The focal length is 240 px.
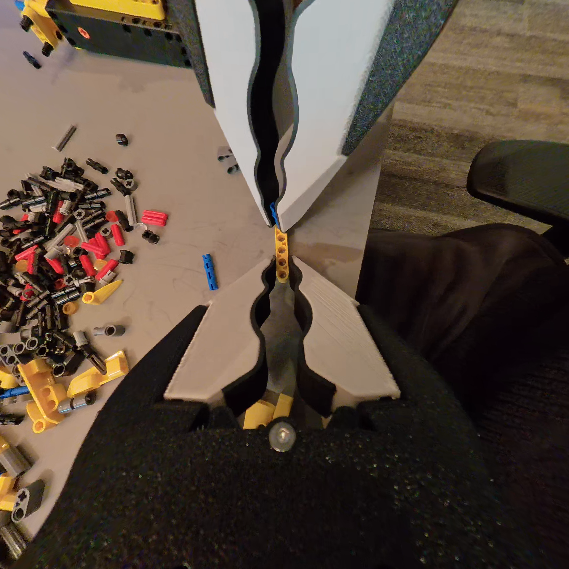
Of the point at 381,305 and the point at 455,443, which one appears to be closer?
the point at 455,443

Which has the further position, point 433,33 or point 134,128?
point 134,128

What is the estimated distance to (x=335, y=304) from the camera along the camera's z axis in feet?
0.318

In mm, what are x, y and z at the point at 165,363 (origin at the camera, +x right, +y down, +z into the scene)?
(-36, 24, 72)

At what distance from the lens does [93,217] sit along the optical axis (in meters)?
0.165

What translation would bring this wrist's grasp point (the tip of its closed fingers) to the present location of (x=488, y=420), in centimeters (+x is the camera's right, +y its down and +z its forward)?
(13.8, 10.6, 0.9)

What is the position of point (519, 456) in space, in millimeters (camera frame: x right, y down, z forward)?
(139, 102, 142)

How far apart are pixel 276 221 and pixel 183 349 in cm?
9.5

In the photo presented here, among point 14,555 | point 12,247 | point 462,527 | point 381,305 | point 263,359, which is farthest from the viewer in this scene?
point 381,305

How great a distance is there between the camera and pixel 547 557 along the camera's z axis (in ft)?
0.392

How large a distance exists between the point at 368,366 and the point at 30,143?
0.941 ft

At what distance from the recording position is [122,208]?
6.71 inches

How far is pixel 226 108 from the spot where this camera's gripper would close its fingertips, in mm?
83

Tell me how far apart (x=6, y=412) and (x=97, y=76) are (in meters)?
0.256

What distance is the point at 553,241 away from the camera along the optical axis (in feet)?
1.031

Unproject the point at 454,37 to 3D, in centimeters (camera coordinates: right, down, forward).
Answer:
(79.0, -114.7, 110.9)

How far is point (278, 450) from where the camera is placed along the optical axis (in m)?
0.051

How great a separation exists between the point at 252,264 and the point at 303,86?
98mm

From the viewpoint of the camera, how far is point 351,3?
0.197 feet

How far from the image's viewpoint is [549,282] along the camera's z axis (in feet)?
0.734

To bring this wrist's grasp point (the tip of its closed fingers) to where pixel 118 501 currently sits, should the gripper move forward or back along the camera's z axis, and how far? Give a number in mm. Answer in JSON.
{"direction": "back", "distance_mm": 110}

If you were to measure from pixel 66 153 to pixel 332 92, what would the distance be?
21.6cm

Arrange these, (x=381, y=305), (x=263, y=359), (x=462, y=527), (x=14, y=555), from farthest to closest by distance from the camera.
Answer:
1. (x=381, y=305)
2. (x=14, y=555)
3. (x=263, y=359)
4. (x=462, y=527)

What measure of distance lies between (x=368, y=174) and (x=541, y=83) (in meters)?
1.579

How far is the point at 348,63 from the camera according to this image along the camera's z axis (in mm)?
69

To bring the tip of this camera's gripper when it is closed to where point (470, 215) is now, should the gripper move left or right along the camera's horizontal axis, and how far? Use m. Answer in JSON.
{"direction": "right", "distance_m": 0.723}

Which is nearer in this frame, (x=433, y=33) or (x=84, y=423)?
(x=433, y=33)
